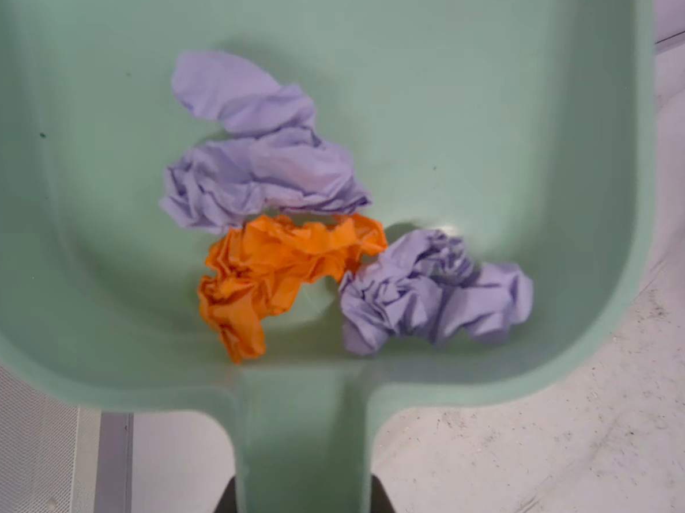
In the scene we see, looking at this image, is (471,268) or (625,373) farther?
(625,373)

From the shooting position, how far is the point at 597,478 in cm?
34.8

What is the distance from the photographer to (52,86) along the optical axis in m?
0.092

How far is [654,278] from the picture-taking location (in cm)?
39.9

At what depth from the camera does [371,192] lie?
0.103 m

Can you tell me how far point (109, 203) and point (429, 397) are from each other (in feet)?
0.294

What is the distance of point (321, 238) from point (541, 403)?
14.55 inches

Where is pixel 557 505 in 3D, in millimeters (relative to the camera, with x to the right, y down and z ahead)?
(186, 204, 348)

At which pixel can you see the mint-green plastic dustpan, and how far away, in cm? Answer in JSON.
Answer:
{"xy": [63, 178], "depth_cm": 9.4}

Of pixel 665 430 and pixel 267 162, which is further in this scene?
pixel 665 430

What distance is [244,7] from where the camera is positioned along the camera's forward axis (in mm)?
95

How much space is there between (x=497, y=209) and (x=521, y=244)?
1.0 cm

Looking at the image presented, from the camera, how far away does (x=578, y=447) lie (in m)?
0.360

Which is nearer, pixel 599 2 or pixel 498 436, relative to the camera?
pixel 599 2

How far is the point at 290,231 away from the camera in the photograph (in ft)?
0.312

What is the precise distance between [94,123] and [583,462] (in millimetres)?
428

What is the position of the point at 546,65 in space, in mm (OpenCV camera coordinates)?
(48, -42, 101)

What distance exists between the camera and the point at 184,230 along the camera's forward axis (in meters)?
0.101
